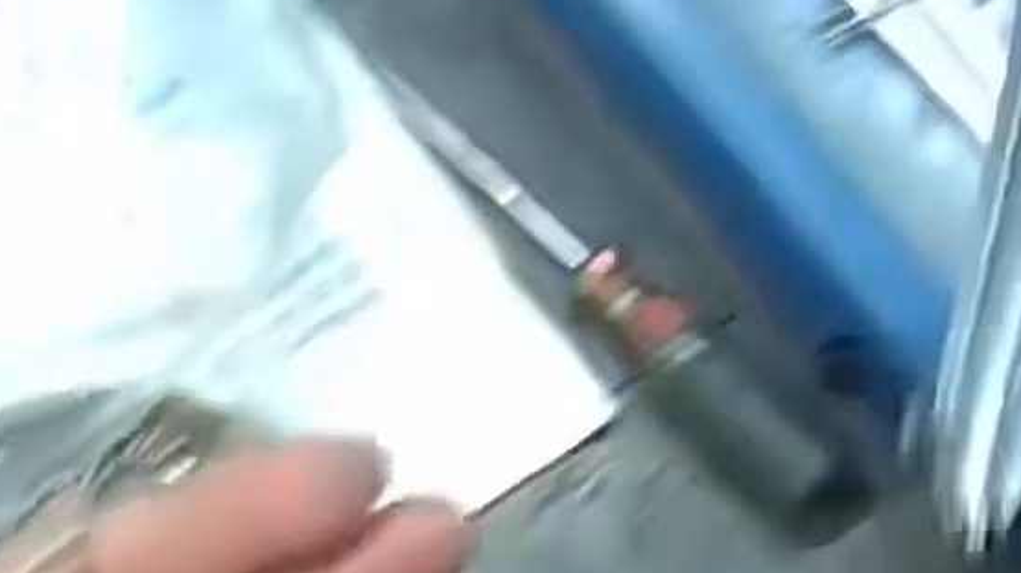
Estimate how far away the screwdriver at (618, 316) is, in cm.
35.5
